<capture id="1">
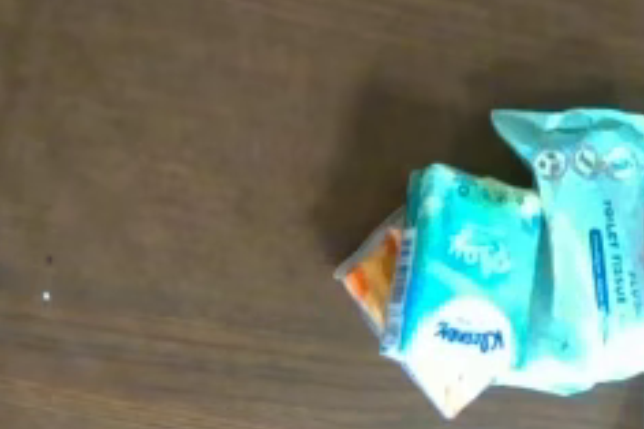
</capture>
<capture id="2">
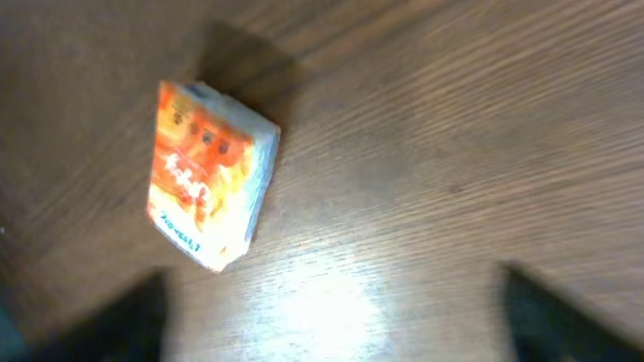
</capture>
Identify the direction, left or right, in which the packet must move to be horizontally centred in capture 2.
Right.

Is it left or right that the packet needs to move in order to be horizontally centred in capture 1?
Left.

